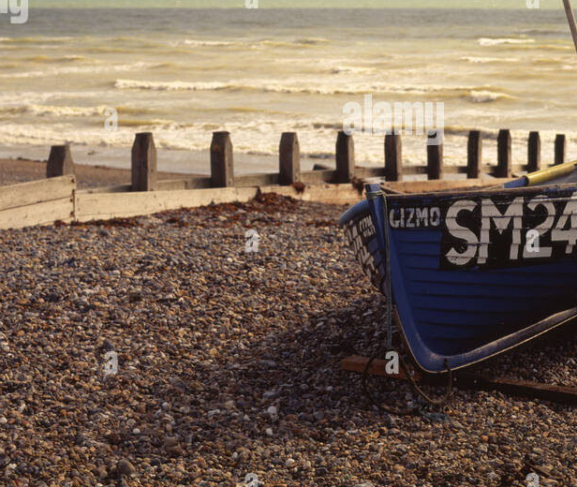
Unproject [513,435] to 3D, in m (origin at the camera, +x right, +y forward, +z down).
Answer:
(1.55, 6.70, 1.32)

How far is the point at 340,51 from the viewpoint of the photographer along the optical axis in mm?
64185

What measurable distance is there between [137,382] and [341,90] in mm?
35041

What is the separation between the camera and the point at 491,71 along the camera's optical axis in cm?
5045

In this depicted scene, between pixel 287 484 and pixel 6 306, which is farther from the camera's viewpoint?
pixel 6 306

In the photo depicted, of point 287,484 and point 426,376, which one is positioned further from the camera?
point 426,376

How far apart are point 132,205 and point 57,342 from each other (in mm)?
4600

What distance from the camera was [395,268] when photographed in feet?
24.3

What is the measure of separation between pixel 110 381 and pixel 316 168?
320 inches

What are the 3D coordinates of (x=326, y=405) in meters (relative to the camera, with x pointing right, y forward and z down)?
(0.28, 7.17, 1.17)

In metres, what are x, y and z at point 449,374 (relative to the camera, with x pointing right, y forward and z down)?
(1.20, 7.29, 0.97)

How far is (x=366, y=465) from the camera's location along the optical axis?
6.33 meters

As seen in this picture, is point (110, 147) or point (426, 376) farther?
point (110, 147)

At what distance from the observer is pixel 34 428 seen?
22.1 feet

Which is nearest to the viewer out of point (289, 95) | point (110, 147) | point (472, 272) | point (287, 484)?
point (287, 484)

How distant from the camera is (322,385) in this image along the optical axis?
7.45 meters

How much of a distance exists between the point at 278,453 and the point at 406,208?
2063 millimetres

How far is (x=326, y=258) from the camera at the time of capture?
1044 centimetres

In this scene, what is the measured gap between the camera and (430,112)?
36.0 meters

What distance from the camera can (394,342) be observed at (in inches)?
309

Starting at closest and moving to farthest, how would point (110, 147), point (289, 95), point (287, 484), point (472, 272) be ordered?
point (287, 484)
point (472, 272)
point (110, 147)
point (289, 95)

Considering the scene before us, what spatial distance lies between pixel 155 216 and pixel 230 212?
1.03 meters

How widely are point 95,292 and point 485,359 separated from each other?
11.6 ft
